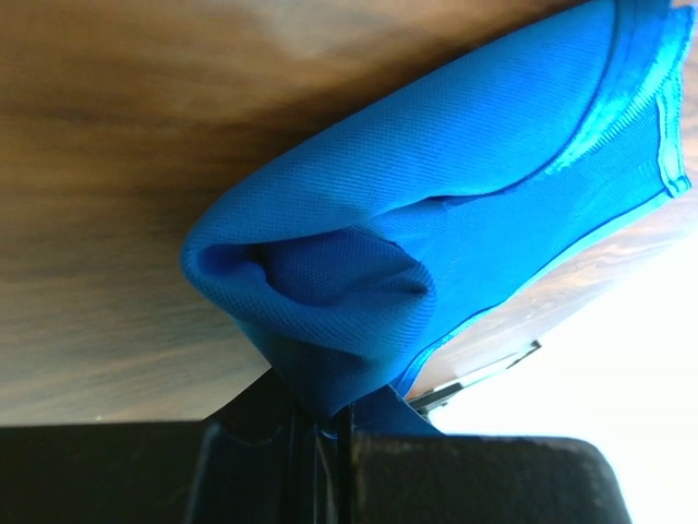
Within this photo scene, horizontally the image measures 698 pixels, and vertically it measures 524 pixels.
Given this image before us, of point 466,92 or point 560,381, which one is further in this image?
point 560,381

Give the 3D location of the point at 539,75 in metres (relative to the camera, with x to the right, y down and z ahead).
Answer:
(0.034, -0.035, 0.078)

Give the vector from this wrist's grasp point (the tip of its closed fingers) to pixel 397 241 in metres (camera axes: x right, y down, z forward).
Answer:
(0.019, -0.030, -0.042)

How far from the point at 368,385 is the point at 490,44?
0.07m

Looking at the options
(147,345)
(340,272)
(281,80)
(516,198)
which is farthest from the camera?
(516,198)

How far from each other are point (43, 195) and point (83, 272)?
0.83 inches

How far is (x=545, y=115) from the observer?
0.272 ft

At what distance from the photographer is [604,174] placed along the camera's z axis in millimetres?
147

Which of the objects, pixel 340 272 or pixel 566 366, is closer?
pixel 340 272

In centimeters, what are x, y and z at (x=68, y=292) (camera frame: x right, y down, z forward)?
(-5.6, 0.5, 8.2)

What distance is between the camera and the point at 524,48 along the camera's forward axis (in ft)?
0.25

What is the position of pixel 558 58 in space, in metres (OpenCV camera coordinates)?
(0.038, -0.038, 0.078)

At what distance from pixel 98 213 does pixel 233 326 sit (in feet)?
0.21

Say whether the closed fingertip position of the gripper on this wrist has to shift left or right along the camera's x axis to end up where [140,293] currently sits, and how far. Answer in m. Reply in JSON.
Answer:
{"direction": "left", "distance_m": 0.039}

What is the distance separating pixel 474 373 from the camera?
57.0cm

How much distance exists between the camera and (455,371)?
1.525ft

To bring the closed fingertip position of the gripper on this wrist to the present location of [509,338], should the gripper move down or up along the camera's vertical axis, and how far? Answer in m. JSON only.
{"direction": "down", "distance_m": 0.055}

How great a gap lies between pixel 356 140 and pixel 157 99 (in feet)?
0.10

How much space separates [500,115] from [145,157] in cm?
6.2

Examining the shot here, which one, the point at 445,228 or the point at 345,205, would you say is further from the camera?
the point at 445,228

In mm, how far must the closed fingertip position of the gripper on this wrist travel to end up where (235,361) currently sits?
37

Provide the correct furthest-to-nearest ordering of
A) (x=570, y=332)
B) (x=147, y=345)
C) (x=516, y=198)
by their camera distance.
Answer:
(x=570, y=332), (x=516, y=198), (x=147, y=345)

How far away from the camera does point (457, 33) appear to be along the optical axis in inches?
2.94

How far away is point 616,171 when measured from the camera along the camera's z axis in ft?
0.49

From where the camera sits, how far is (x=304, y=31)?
0.06 m

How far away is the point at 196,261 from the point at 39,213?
0.02 m

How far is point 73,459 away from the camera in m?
0.03
